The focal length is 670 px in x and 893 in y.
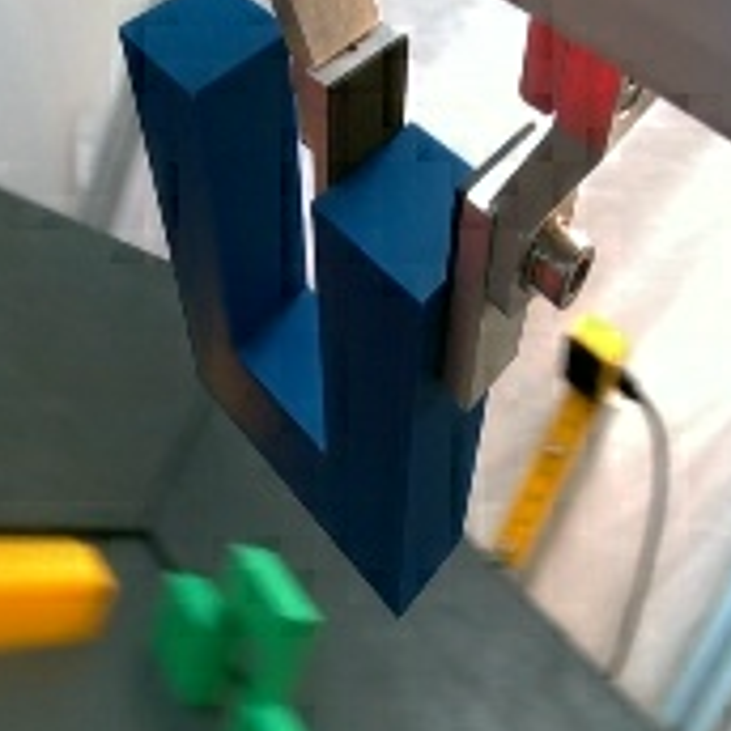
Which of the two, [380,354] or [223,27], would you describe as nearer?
[380,354]

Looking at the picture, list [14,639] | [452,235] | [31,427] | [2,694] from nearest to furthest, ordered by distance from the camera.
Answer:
[452,235] < [2,694] < [14,639] < [31,427]

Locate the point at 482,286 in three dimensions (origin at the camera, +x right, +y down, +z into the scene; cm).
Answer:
(2.0, -1.0, 11.7)

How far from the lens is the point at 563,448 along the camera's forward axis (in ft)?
1.893

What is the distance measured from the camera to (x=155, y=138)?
176 mm

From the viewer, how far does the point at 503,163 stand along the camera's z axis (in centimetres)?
11.4

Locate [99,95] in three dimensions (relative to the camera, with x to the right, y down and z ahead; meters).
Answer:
(-0.299, -0.228, 0.769)

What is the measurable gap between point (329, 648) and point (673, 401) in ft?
1.098

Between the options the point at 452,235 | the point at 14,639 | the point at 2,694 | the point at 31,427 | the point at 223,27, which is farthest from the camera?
the point at 31,427

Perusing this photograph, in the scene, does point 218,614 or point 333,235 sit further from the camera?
point 218,614

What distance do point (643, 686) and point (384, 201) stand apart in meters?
0.525

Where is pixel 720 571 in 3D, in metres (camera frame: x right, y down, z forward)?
(0.293, 0.127, 0.535)

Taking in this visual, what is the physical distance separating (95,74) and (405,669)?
591 mm

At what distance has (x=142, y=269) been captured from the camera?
0.636 metres

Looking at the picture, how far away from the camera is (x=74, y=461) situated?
54.6cm

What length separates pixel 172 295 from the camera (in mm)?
660

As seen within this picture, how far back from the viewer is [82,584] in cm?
44.2

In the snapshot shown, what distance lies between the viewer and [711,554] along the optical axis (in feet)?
1.770

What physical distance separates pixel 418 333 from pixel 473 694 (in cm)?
41.3

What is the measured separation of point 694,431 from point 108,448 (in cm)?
50.4

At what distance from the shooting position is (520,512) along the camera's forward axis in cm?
59.2

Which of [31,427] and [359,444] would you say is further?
[31,427]

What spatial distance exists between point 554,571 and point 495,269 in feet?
1.713
